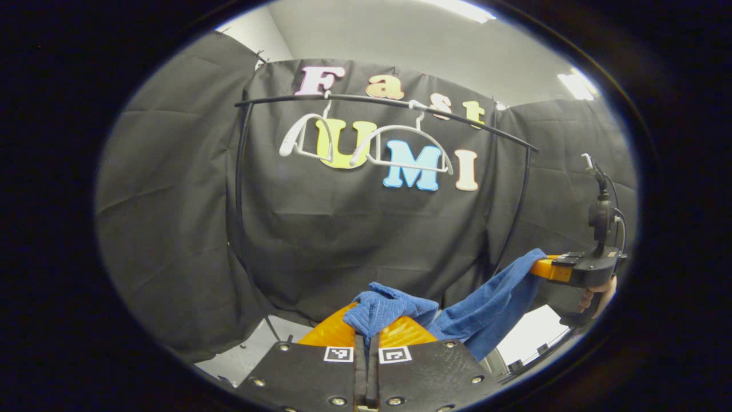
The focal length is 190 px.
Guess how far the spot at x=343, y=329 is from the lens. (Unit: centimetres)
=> 8.8 centimetres.
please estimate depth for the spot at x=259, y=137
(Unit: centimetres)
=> 80.5 centimetres.
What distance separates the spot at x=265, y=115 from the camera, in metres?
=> 0.791 metres.
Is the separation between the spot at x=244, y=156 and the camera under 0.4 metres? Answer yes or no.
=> No.
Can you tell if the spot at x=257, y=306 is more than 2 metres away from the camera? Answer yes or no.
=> No.
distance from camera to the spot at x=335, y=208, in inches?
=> 35.9 inches.
